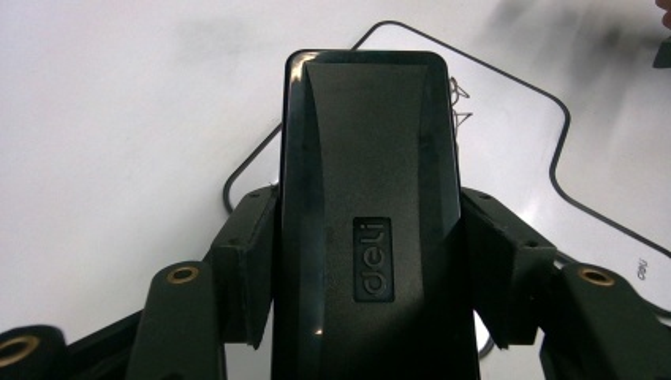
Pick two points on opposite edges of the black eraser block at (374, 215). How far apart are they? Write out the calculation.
Real size ≈ 4.3 cm
Opposite edges: (279, 215), (459, 215)
Apparent size = 459 − 279 = 180 px
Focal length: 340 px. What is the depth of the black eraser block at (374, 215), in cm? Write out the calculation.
Distance = focal length × real size / apparent size = 340 × 4.3 / 180 = 8.1 cm
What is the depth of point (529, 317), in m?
0.067
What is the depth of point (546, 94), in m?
0.255
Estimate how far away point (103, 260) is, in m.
0.172
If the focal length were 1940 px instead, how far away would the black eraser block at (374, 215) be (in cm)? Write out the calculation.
Distance = focal length × real size / apparent size = 1940 × 4.3 / 180 = 46.3 cm
